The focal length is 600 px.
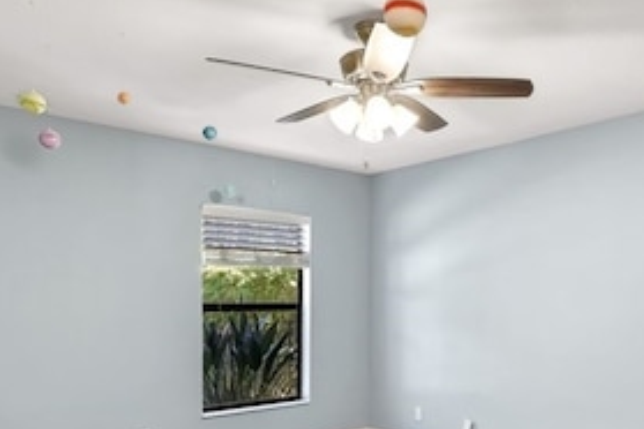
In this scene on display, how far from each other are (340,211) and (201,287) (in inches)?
55.8

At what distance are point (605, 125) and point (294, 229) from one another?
2.70 meters

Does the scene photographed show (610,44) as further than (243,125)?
No

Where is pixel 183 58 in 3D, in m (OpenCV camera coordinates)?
(-0.61, -0.71, 3.32)

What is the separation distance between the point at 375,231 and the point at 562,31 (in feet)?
10.6

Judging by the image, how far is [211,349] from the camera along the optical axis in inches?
194

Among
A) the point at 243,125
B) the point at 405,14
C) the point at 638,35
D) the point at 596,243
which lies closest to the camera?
the point at 405,14

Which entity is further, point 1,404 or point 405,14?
point 1,404

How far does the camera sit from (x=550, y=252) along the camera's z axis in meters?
3.96

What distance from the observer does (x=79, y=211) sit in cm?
445

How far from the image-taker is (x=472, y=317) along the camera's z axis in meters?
4.51

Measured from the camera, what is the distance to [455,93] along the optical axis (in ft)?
8.47

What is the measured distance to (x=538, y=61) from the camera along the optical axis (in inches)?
117

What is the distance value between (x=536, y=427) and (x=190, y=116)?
3.13m

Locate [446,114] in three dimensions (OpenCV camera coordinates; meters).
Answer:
(0.81, -0.61, 3.85)

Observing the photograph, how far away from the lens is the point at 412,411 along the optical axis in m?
4.97

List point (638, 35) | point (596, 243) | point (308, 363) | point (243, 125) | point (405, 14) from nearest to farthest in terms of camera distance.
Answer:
point (405, 14) < point (638, 35) < point (596, 243) < point (243, 125) < point (308, 363)

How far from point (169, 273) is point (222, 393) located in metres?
1.06

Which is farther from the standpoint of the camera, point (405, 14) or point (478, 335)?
point (478, 335)

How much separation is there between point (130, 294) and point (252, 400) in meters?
1.30

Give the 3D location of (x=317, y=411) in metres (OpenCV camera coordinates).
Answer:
(-0.03, 1.73, 5.13)

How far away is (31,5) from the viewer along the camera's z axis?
2.91 m

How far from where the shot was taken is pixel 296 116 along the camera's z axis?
309 cm
